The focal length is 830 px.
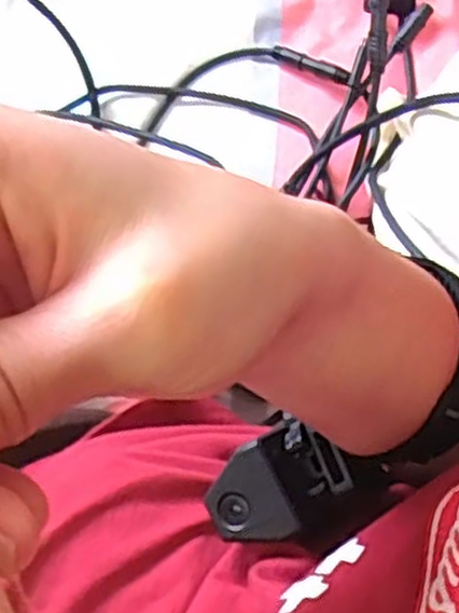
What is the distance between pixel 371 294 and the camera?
0.689 ft

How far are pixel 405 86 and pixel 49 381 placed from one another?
41.3cm

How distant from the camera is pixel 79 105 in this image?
517mm

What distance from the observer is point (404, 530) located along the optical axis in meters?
0.220

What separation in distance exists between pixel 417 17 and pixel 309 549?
0.315 m

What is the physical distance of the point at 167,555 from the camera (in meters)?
0.292

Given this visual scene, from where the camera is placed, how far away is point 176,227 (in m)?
0.146

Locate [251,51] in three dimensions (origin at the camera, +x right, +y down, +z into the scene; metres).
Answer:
(0.015, -0.165, 0.527)

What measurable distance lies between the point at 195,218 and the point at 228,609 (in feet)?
0.516

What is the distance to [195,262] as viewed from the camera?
0.142 meters

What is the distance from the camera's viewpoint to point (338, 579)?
8.64 inches

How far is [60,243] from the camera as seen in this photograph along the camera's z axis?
0.145 m

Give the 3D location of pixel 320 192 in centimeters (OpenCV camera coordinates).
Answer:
(5.4, -6.7, 48.1)

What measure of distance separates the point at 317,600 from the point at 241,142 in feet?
1.151

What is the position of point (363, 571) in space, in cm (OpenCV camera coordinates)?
(3.5, 6.8, 21.7)

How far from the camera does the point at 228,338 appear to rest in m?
0.149
